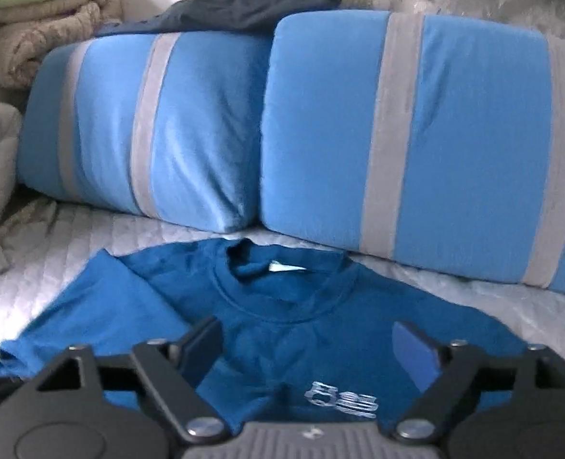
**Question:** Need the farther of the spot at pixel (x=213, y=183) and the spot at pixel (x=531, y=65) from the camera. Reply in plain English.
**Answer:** That's the spot at pixel (x=213, y=183).

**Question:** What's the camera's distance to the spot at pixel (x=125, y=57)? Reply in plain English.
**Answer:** Looks like 509mm.

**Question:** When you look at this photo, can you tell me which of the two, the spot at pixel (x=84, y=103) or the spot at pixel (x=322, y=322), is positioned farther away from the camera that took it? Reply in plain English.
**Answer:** The spot at pixel (x=84, y=103).

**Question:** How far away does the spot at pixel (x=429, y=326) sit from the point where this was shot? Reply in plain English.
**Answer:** About 339mm.

